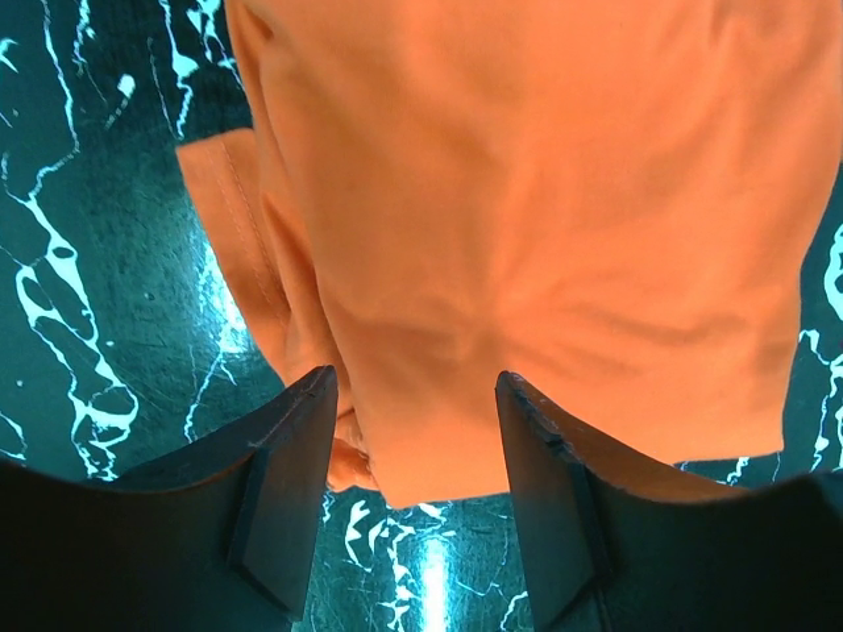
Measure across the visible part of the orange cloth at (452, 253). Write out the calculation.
Physical span ~ 20.8 cm
Endpoints: (217, 253), (804, 253)
Apparent span = 804 - 217 = 587 px
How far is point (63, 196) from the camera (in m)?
0.18
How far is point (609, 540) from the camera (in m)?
0.06
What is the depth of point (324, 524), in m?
0.23
